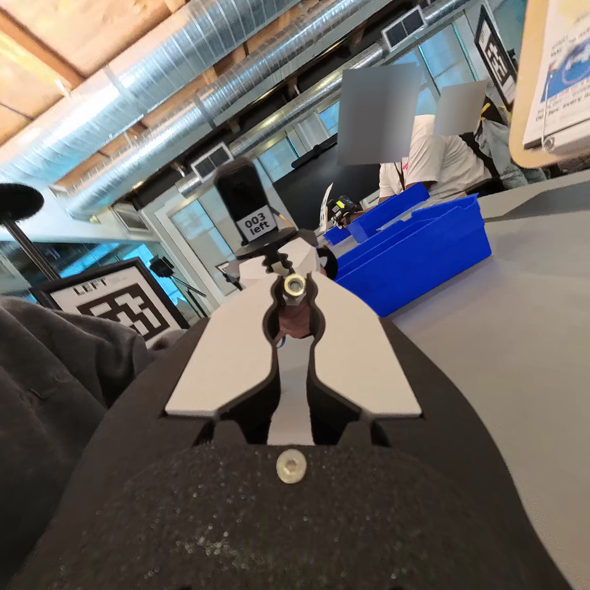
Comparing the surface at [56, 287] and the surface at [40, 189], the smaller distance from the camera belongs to the surface at [56, 287].
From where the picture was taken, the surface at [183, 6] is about 2.10m away.
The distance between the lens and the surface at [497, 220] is 0.52m.
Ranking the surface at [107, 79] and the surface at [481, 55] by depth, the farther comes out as the surface at [107, 79].
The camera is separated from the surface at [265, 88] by 3.13m.
